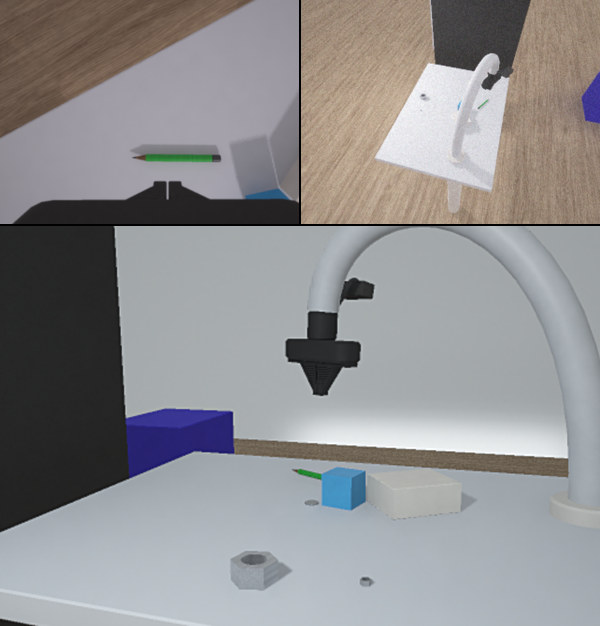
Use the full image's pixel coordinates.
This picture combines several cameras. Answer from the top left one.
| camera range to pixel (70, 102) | 28.7cm |
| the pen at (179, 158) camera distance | 27.2cm |
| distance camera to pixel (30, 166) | 30.3cm |
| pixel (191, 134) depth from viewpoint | 27.6cm |
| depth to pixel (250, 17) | 25.4cm |
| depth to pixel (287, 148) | 26.6cm |
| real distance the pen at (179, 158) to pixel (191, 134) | 3.2cm |
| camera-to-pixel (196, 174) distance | 28.2cm |
